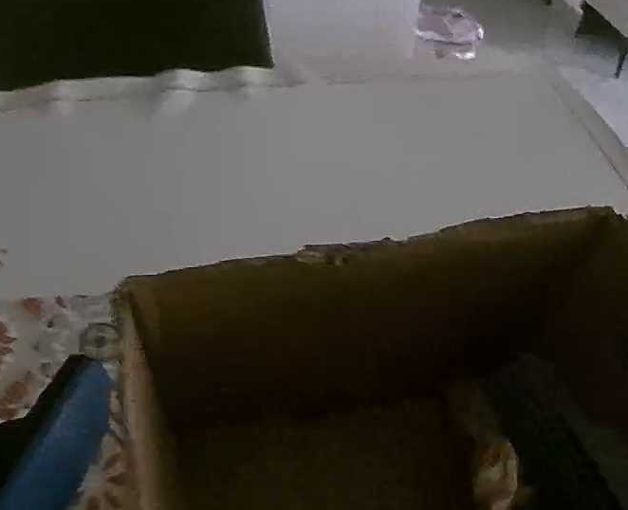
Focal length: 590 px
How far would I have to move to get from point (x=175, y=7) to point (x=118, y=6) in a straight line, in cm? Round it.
around 6 cm
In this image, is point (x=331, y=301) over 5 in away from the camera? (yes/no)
yes
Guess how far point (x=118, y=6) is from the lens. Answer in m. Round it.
around 0.57 m
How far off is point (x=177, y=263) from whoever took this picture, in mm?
around 417 mm
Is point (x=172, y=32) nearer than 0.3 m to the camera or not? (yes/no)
no
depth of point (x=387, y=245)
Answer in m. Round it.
around 0.23 m
